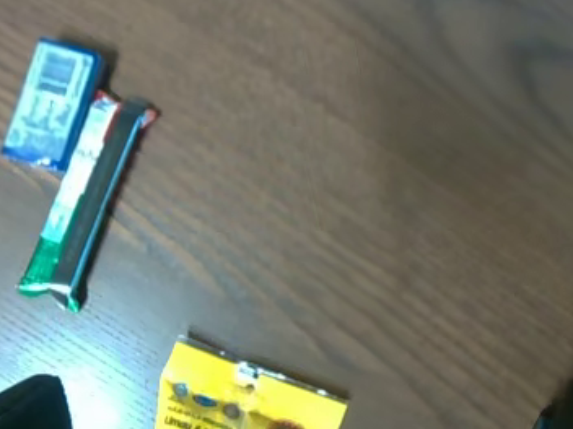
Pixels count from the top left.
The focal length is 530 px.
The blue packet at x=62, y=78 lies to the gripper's left.
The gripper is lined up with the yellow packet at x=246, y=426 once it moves four centimetres to the left and eighteen centimetres down.
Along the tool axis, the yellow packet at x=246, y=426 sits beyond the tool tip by sixteen centimetres.
